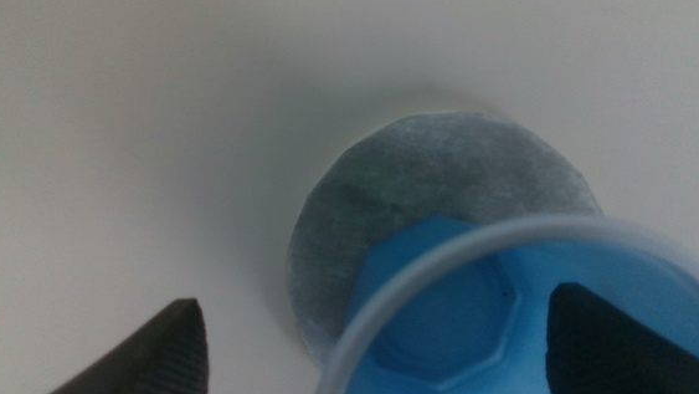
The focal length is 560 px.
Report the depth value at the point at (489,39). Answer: ~17.1 cm.
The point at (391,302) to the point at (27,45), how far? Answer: ~12.4 cm.
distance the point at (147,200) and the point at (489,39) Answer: ~11.1 cm.
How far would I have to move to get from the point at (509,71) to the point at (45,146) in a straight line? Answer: ~13.5 cm.
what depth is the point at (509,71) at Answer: ~17.3 cm.
